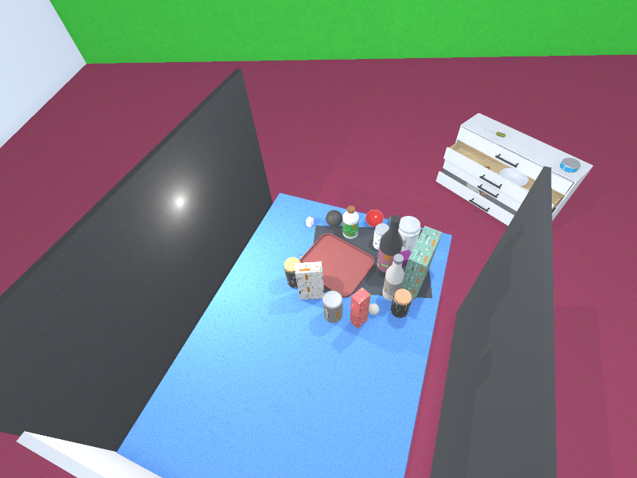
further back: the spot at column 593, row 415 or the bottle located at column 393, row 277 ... the spot at column 593, row 415
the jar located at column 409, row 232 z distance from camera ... 125.4 cm
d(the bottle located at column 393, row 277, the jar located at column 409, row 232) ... 21.7 cm
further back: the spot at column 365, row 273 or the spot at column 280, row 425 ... the spot at column 365, row 273
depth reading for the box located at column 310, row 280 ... 115.4 cm
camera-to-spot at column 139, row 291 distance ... 100.1 cm
